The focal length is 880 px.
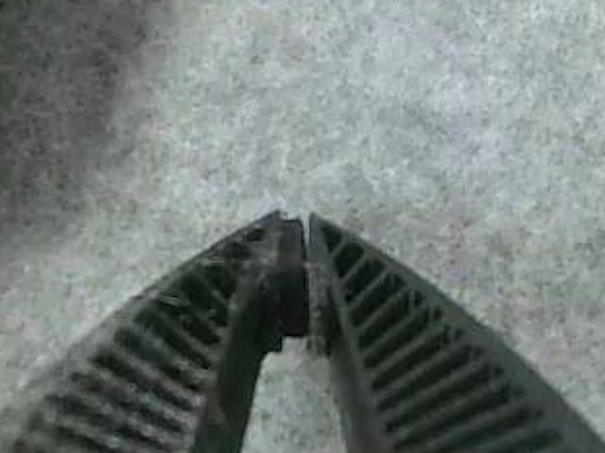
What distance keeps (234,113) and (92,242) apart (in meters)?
0.03

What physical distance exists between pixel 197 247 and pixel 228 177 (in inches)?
0.46

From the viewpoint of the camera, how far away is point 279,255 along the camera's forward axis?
0.12 metres

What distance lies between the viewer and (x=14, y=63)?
0.14m

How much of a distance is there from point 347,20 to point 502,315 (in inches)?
2.07

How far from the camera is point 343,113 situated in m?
0.14

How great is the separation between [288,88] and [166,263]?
0.107 feet

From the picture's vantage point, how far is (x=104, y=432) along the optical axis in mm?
89

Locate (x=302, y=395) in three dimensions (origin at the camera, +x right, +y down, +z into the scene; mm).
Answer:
(0, 26, 139)

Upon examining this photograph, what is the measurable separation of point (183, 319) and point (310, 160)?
39mm

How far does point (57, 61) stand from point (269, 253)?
48 millimetres

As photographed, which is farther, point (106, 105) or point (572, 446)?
point (106, 105)

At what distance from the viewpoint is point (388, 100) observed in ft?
0.45

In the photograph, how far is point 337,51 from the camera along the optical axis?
137mm

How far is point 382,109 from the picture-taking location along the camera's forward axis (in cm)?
13.7

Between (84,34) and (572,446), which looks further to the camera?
(84,34)

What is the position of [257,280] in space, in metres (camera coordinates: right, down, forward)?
(-0.006, 0.007, 0.113)

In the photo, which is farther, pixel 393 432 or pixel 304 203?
pixel 304 203

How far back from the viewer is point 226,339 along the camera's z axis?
10.3 cm

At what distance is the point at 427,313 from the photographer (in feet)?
0.35

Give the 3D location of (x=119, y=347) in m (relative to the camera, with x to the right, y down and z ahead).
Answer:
(-0.020, 0.013, 0.100)
